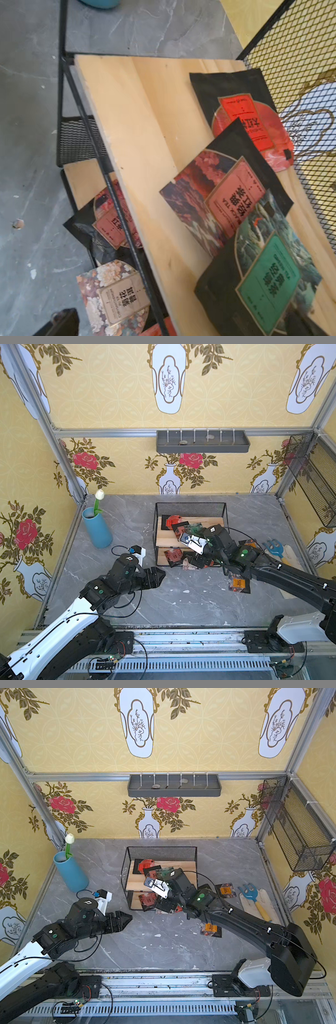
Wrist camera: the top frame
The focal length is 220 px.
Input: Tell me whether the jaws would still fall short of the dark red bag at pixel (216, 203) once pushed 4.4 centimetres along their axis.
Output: Yes.
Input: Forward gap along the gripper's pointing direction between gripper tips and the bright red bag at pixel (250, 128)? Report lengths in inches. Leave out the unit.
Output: 4.6
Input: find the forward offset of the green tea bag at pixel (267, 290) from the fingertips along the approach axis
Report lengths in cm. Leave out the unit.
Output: 3.6
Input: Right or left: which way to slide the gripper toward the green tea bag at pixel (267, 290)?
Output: right
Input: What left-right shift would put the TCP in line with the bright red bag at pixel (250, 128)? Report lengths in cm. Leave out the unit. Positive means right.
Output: 5.6
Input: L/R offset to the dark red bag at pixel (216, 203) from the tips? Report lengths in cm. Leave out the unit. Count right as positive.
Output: 2.3
